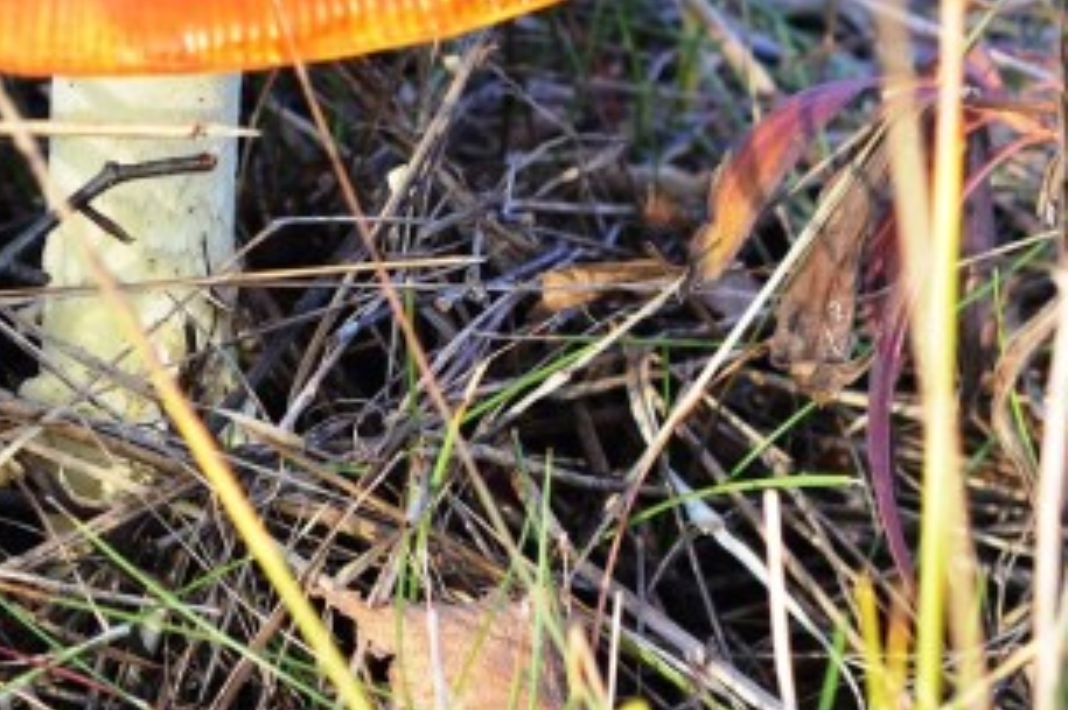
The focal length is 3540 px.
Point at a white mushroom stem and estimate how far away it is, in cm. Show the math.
Pixel: (148, 246)
Endpoints: (103, 407), (169, 78)
Size in the image = √((169 - 103)² + (407 - 78)²) = 336 px
Real size ≈ 5.0 cm
Distance from the camera = focal length × real size / size in the image = 3540 × 5.0 / 336 = 52.7 cm
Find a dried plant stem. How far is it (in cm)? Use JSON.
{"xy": [940, 239], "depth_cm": 40.6}
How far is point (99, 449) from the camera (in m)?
0.512
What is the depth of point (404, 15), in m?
0.416
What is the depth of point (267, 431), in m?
0.498
